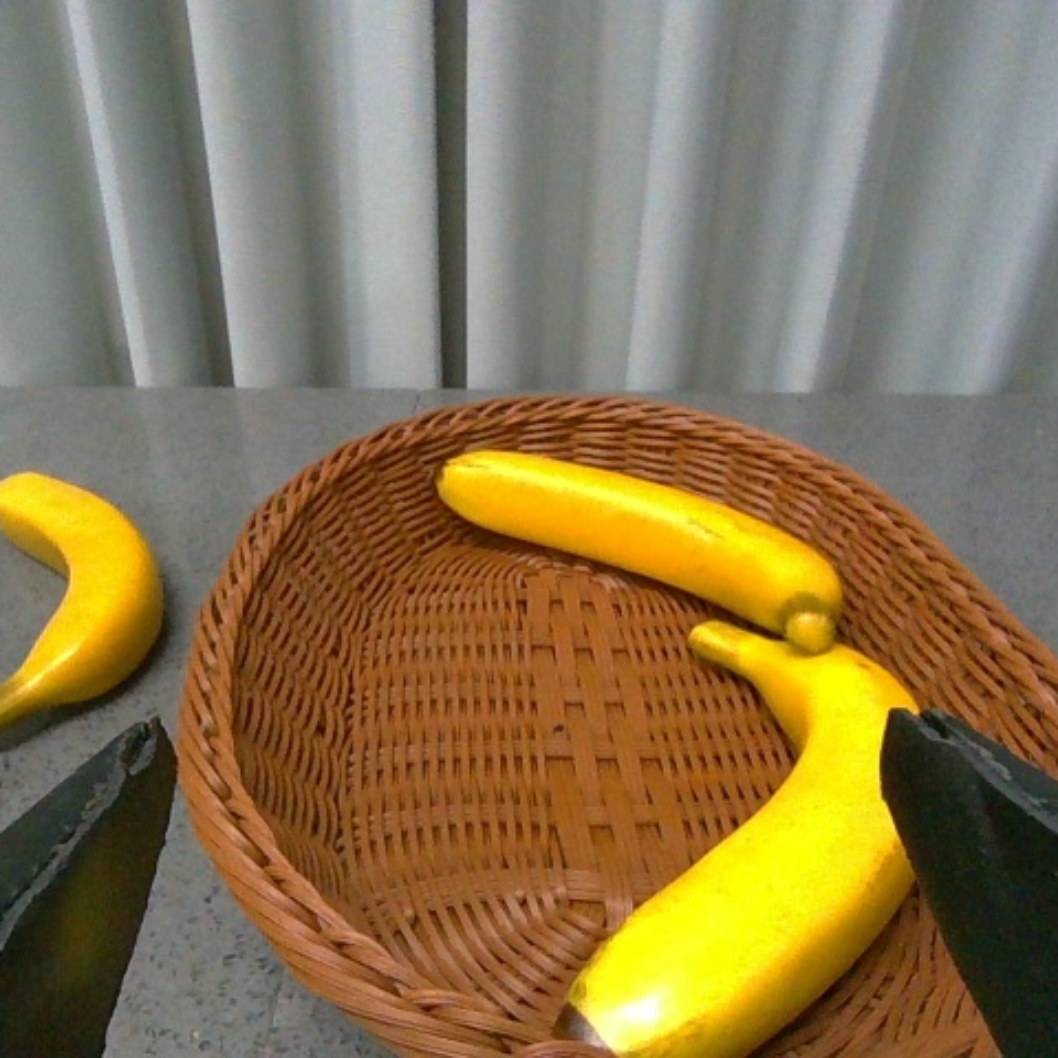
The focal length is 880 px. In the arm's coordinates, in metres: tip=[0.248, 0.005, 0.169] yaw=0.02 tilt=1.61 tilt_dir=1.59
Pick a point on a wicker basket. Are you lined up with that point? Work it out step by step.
Wicker basket: pixel (461, 743)
Going straight down, the gripper lands: below the image
Gap right in the image: about -0.003 m
Gap up in the image: about 0.163 m
Image right, in the arm's axes = (cos(yaw), sin(yaw)) = (cos(0.02), sin(0.02)) = (1.000, 0.020)
Image up, in the arm's axes = (-sin(yaw), cos(yaw)) = (-0.020, 1.000)
Move = gap right * image right + gap up * image up = -0.003 * (1.000, 0.020) + 0.163 * (-0.020, 1.000) = (-0.006, 0.163) m
Goal = tip + move = (0.248, 0.005) + (-0.006, 0.163) = (0.242, 0.168) m
Length of the move = sqrt((-0.006)^2 + 0.163^2) = 0.163 m
Lined up (within 0.02 m)? 0.163 >= 0.02, so no
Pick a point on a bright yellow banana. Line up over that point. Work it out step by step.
Bright yellow banana: pixel (666, 534)
Going straight down, the gripper lands: below the image
Gap right in the image: about 0.085 m
Gap up in the image: about 0.246 m
Image right, in the arm's axes = (cos(yaw), sin(yaw)) = (cos(0.02), sin(0.02)) = (1.000, 0.020)
Image up, in the arm's axes = (-sin(yaw), cos(yaw)) = (-0.020, 1.000)
Move = gap right * image right + gap up * image up = 0.085 * (1.000, 0.020) + 0.246 * (-0.020, 1.000) = (0.080, 0.248) m
Goal = tip + move = (0.248, 0.005) + (0.080, 0.248) = (0.328, 0.253) m
Length of the move = sqrt(0.080^2 + 0.248^2) = 0.261 m
Lined up before the move (within 0.02 m)? 0.261 >= 0.02, so no
